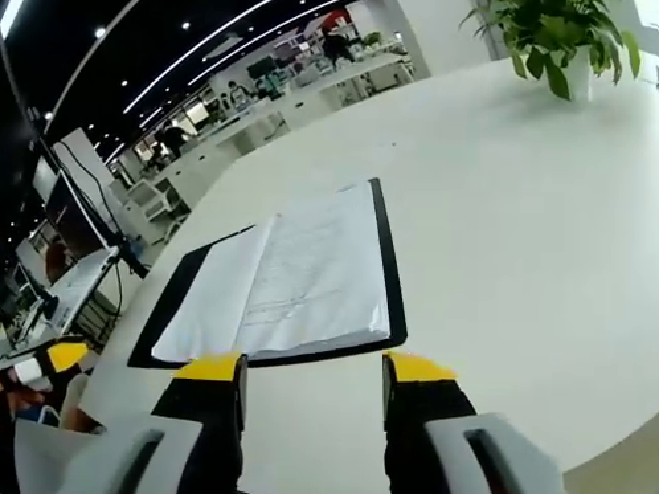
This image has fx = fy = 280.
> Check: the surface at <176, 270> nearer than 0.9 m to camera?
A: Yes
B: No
A: Yes
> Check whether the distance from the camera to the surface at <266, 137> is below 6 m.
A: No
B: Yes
B: Yes
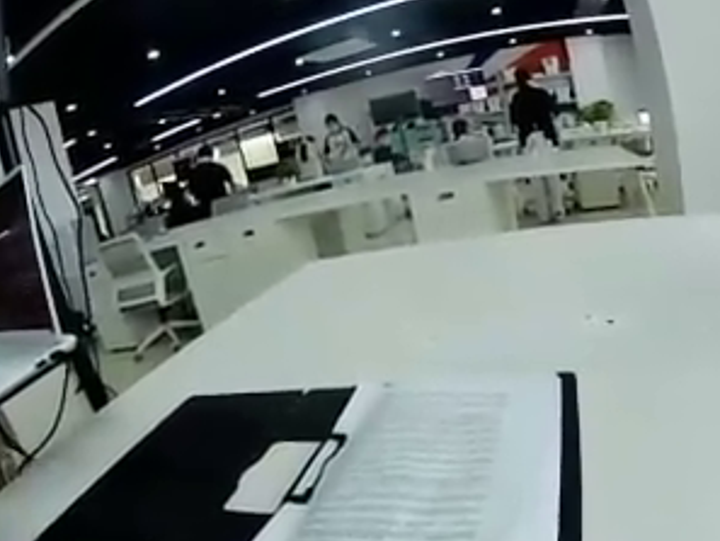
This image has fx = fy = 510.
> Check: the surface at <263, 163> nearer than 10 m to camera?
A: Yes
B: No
A: Yes
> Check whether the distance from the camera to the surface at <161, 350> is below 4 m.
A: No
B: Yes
B: Yes
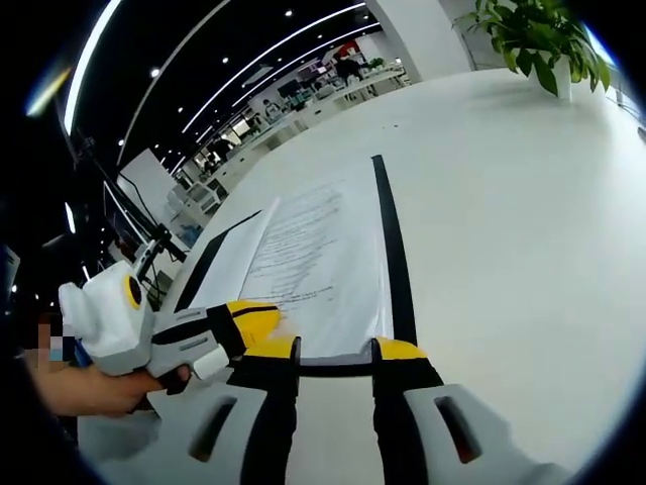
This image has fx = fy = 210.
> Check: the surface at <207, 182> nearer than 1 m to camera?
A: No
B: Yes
A: No
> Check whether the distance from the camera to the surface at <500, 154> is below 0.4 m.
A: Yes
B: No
A: Yes
